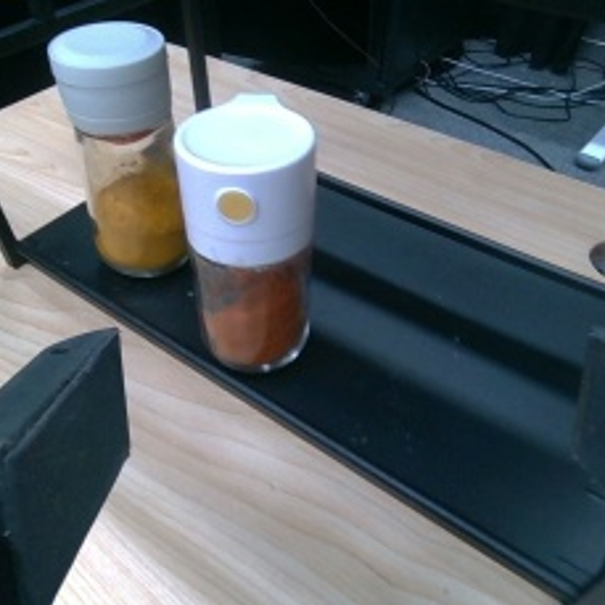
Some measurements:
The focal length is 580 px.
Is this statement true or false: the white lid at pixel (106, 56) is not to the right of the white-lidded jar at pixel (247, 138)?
True.

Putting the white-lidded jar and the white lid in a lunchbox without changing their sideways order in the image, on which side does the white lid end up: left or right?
Left.

